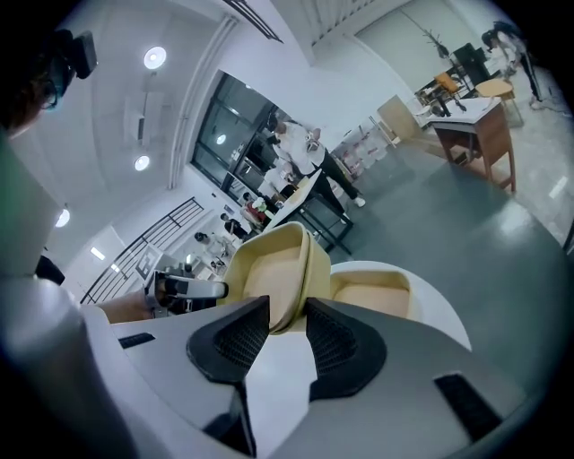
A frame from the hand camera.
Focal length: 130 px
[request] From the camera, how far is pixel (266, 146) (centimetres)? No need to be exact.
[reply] 332
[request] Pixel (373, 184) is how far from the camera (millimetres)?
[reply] 1677
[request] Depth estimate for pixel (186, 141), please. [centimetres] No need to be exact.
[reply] 332
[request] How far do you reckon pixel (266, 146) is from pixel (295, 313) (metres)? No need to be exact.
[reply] 4.08
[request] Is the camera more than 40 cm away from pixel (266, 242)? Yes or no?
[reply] no
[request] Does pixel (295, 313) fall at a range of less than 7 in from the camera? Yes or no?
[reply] yes
